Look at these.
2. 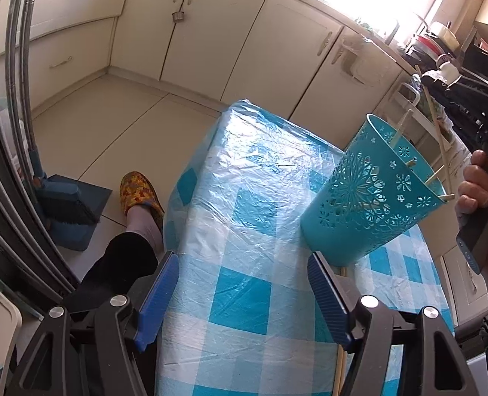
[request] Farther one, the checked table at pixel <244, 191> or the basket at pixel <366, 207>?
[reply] the checked table
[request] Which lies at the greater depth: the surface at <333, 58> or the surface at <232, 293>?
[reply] the surface at <333, 58>
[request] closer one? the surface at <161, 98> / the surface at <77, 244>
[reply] the surface at <77, 244>
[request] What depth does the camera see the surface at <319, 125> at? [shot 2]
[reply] 115.2 centimetres
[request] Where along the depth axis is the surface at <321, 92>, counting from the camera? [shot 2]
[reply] 101.6 centimetres
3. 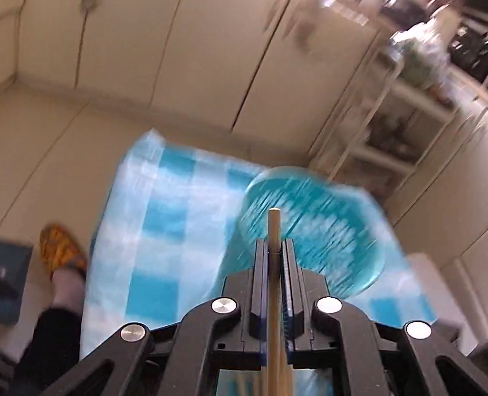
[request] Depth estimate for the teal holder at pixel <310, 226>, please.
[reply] 27.9 centimetres
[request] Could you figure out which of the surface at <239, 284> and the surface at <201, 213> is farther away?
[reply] the surface at <201, 213>
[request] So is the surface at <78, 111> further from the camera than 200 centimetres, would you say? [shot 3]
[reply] nope
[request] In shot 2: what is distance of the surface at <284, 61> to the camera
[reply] 95.0 centimetres
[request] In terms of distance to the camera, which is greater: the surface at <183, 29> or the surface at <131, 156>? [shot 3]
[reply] the surface at <183, 29>
